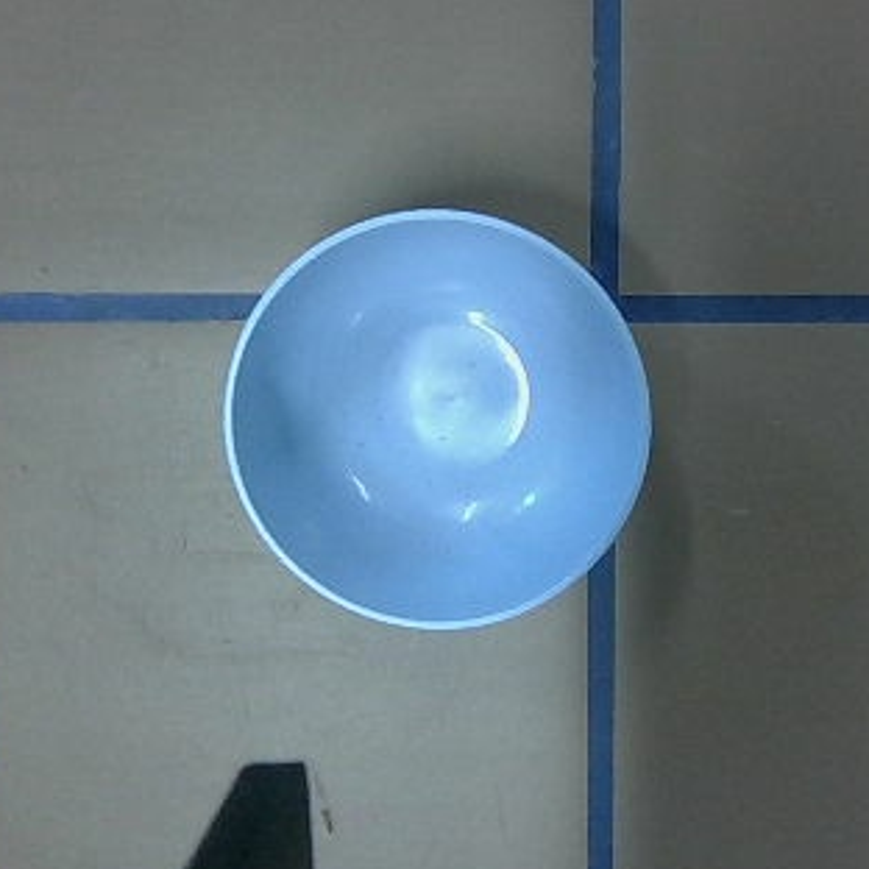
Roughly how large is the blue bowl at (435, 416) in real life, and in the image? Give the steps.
Actual size ~ 13.5 cm
Edge pixels: (286, 270), (586, 569)
Apparent size = sqrt((586 - 286)**2 + (569 - 270)**2) = 424 px
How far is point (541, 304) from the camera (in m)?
0.437
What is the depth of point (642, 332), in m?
0.464
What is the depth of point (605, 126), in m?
0.450
